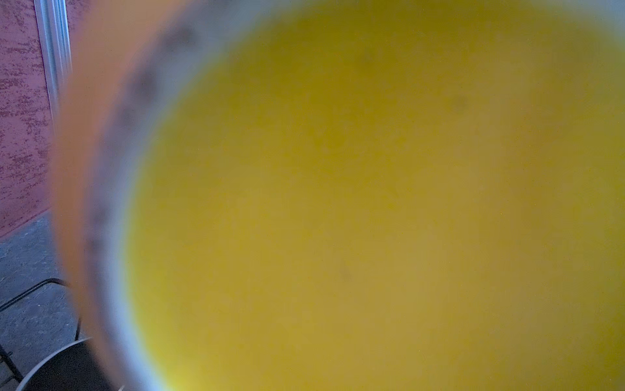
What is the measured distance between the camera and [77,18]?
0.47 m

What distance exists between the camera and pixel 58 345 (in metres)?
0.31

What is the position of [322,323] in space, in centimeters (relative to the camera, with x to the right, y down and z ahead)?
(0.3, 3.0, 5.4)

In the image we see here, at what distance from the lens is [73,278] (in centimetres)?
7.2

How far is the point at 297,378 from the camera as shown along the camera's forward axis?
0.06 metres

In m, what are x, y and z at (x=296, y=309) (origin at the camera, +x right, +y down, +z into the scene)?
(-0.003, 0.026, 0.053)

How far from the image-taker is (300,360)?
55 mm

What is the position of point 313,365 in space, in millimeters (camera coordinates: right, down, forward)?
(1, 40, 55)

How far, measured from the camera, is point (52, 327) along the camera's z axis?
1.076 ft

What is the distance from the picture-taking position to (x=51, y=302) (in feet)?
1.17

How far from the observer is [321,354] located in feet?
0.18

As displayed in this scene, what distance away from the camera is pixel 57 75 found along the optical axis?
19.40 inches
